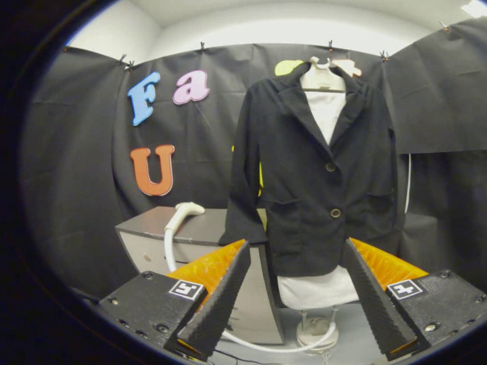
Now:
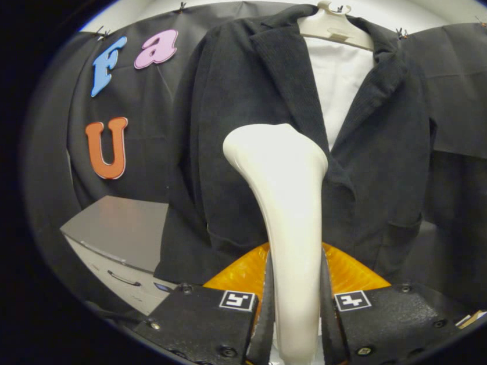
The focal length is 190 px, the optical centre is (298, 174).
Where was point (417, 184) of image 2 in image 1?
[383, 169]
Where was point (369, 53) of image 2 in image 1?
[343, 95]
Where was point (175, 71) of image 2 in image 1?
[211, 107]
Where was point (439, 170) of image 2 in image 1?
[429, 170]
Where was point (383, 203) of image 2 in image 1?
[361, 180]
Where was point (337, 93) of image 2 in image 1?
[326, 124]
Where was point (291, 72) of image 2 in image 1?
[301, 117]
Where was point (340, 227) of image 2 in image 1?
[335, 196]
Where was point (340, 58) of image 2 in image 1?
[325, 103]
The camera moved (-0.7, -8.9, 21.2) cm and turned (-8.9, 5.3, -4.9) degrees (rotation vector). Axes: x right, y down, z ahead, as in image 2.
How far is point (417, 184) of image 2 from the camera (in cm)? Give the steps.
Same point in image 1: (383, 169)
Lens distortion: too large to triangulate
Estimated depth ~ 25.7 cm
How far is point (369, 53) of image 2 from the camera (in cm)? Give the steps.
Same point in image 1: (343, 95)
Lens distortion: too large to triangulate
Estimated depth ~ 22.0 cm
